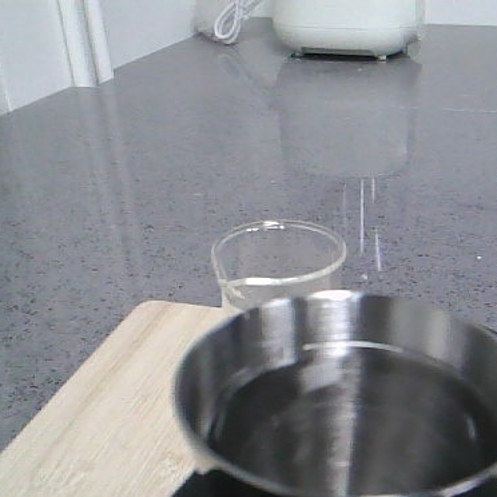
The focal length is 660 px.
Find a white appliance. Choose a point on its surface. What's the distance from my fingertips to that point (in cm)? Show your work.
Where the fingertips would meet: at (344, 481), depth ≈ 11.6 cm
White appliance: at (348, 27), depth ≈ 89.5 cm
Ahead = object depth − fingertip depth = 89.5 − 11.6 = 77.9 cm
Right of the fingertips ≈ 0.2 cm
Down from the fingertips ≈ -39.4 cm
Straight-line distance = √(ahead² + right² + down²) = √(77.9² + 0.2² + (-39.4)²) = 87.3 cm
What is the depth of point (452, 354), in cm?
10.3
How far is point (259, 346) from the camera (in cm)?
10.4
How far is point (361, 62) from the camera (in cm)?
92.3
